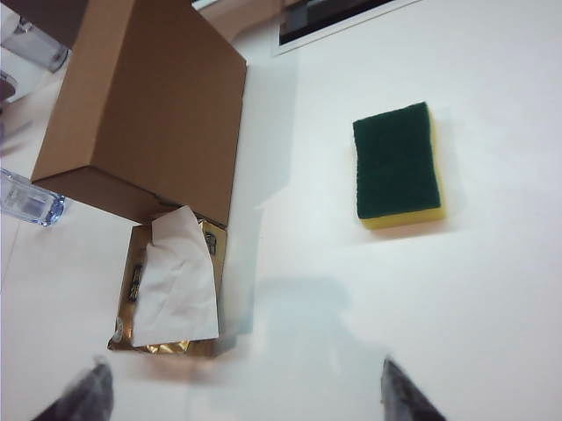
Suppose the tissue pack gets bumped rightward in the photo. Does that move it toward the centre?
a: yes
b: no
a
If the sponge gets towed away from the middle of the image, which side goes last, left or right?
a: left
b: right
a
If the sponge should be pushed away from the tissue pack, do the fingers go on its left or right side in the camera image?
a: left
b: right
a
